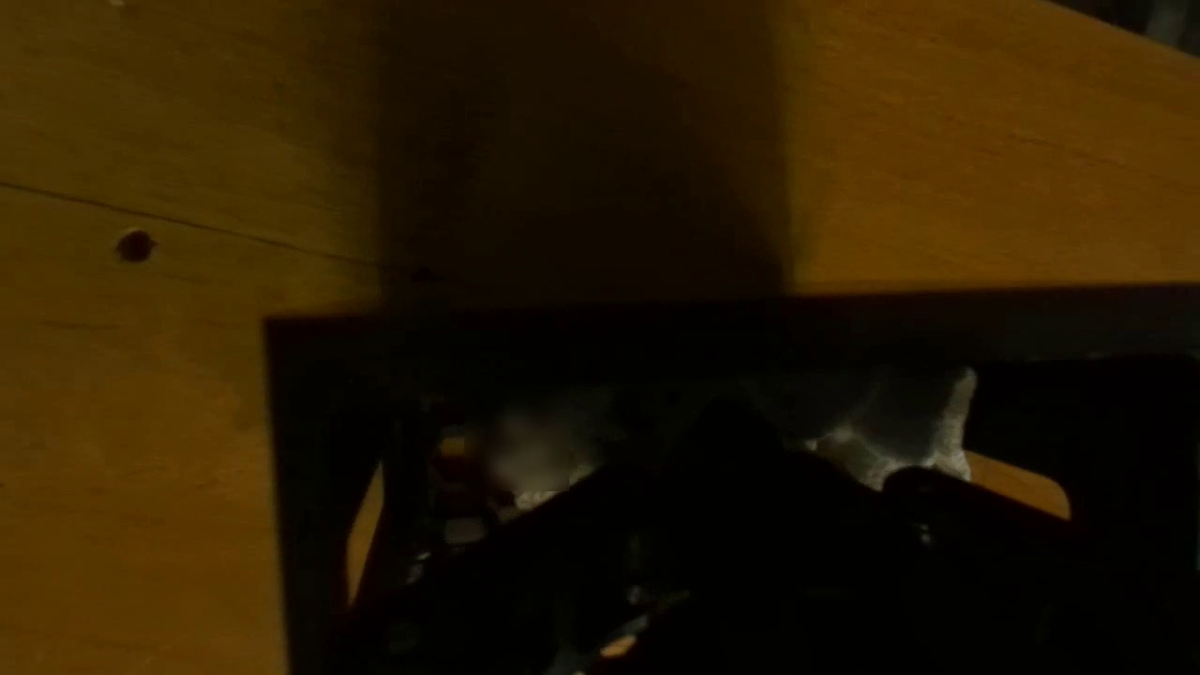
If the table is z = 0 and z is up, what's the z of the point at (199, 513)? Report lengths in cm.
0.0 cm
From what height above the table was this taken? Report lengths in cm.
21.5 cm
